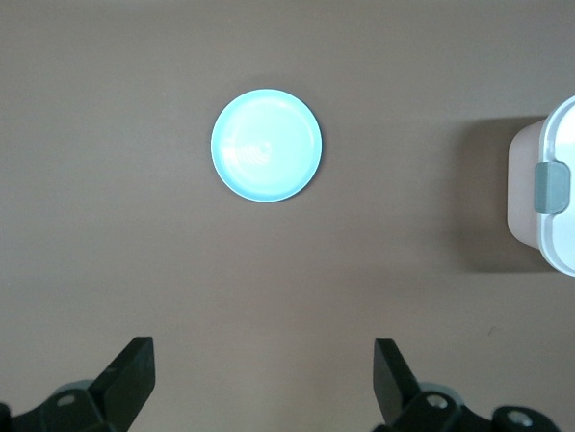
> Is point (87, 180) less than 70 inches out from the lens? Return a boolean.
True
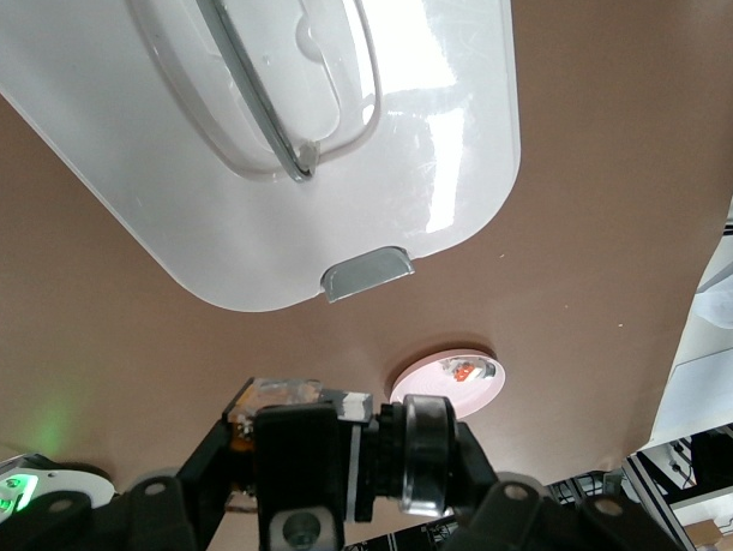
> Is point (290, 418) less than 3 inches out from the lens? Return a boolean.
False
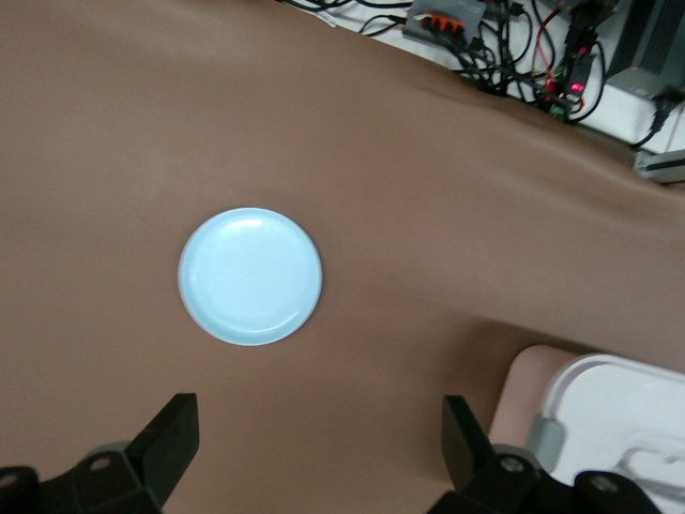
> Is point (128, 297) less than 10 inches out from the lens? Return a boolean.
False
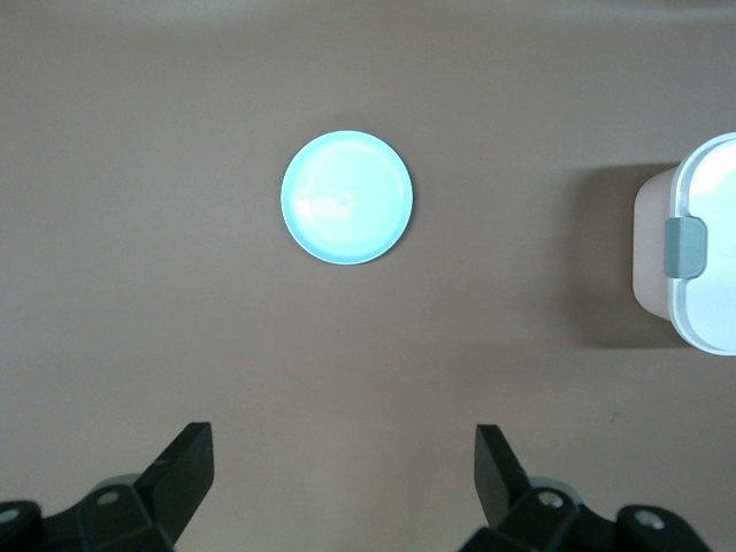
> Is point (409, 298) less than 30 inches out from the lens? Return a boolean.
True
